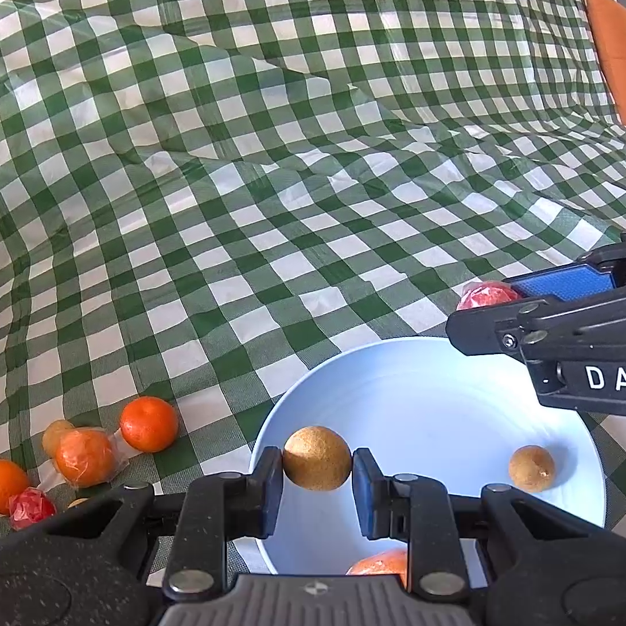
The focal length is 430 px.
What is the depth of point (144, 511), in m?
0.09
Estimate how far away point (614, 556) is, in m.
0.06
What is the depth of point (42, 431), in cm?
26.8
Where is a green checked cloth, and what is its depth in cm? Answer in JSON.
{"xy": [186, 187], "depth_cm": 45.6}
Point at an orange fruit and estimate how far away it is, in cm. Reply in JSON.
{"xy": [147, 421], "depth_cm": 24.8}
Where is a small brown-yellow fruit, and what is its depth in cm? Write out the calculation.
Position in the image: (317, 454)
Endpoints: (317, 426), (317, 490)
Size in the image = 490 − 426 = 64 px
Real size ≈ 2.3 cm
Distance from the camera = focal length × real size ÷ size in the image = 430 × 2.3 ÷ 64 = 15.5 cm
